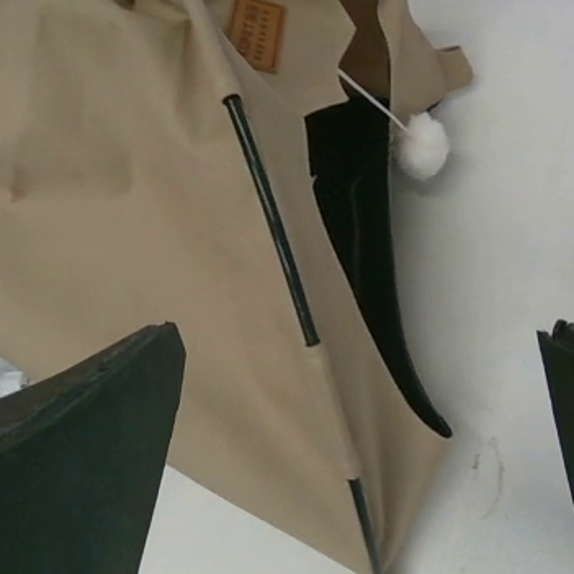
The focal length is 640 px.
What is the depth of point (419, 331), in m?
0.45
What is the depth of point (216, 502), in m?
0.47
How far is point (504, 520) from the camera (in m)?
0.38
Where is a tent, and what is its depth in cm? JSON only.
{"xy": [59, 188], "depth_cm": 33.6}
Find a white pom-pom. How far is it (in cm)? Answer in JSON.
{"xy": [421, 147], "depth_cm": 44.8}
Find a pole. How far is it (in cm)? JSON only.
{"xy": [267, 211], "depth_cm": 25.9}
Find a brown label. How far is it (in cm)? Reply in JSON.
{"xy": [255, 33], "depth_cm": 34.3}
